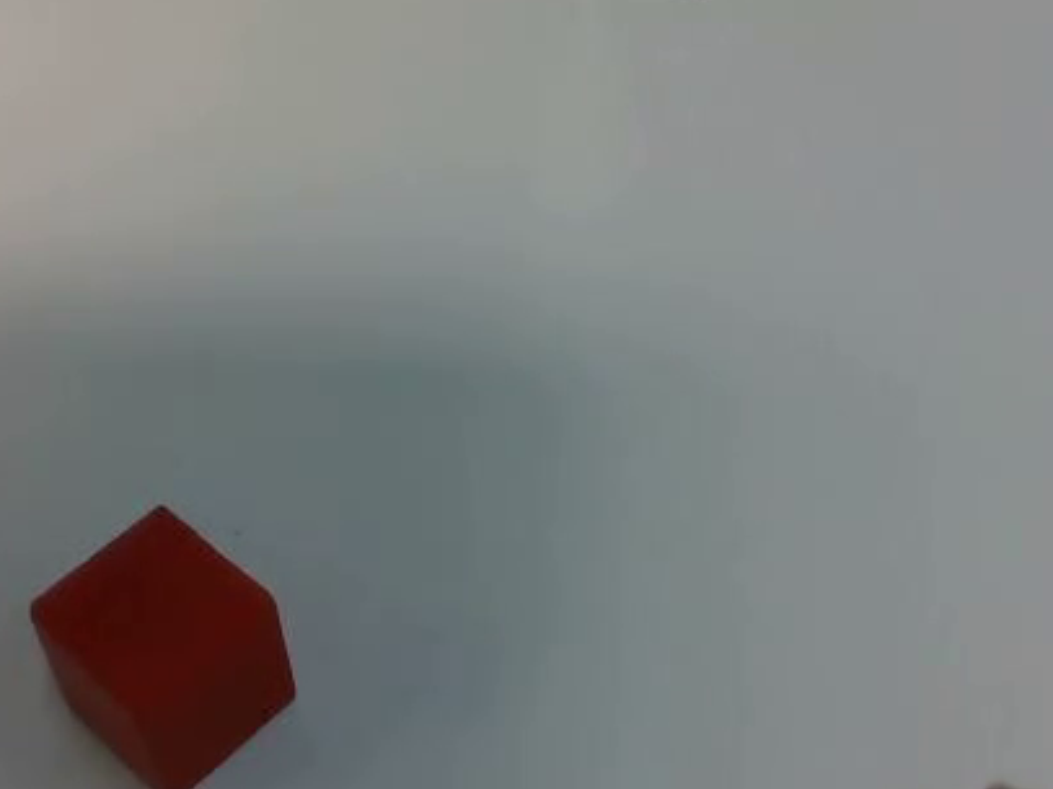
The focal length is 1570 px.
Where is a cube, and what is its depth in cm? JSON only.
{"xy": [166, 650], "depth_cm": 41.0}
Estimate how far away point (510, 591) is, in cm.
47.6
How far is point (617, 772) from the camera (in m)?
0.435
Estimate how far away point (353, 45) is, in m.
0.663
